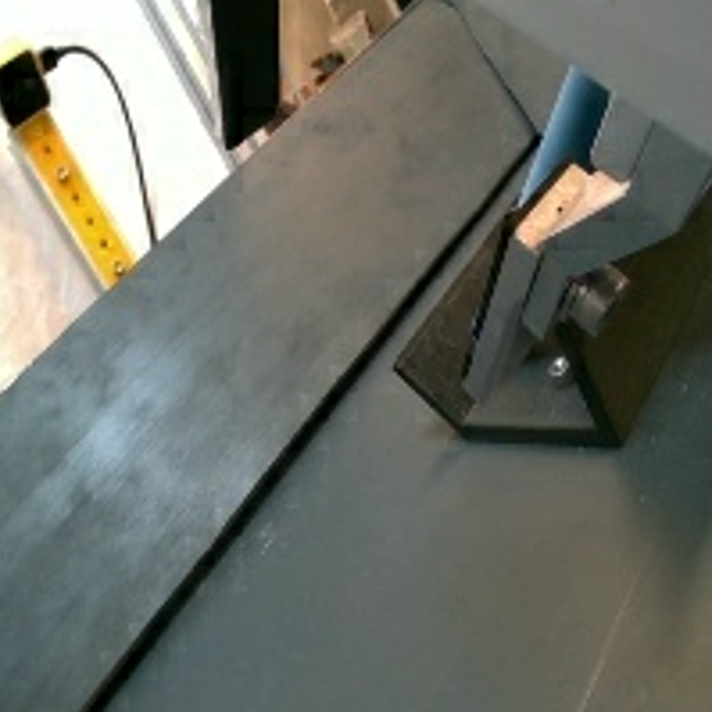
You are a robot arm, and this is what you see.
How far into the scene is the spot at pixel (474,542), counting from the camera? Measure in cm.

21.7 centimeters

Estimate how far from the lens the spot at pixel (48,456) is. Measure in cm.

38.0 centimeters

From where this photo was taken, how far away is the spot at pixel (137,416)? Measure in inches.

15.5 inches

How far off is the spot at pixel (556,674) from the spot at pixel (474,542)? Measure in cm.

6.0 centimeters

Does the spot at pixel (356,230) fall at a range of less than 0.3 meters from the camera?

no

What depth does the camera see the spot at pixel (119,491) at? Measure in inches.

14.4 inches

